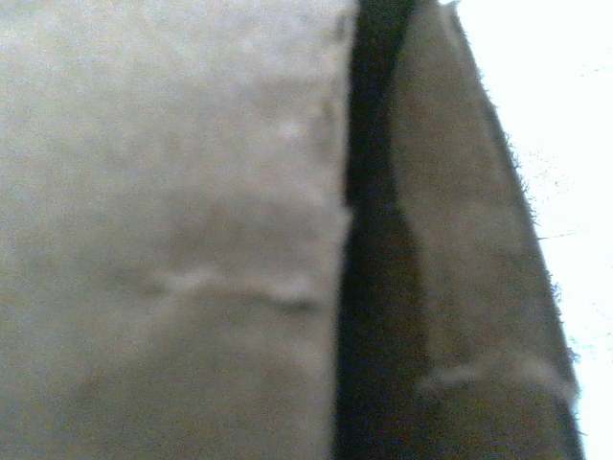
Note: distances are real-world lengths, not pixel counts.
[INFO] the spot at (554, 36) distance from the spot at (578, 177): 6.3 centimetres
[INFO] line length the spot at (599, 277) to the spot at (585, 98): 8.0 centimetres
[INFO] viewer distance to the spot at (554, 36): 16.4 centimetres
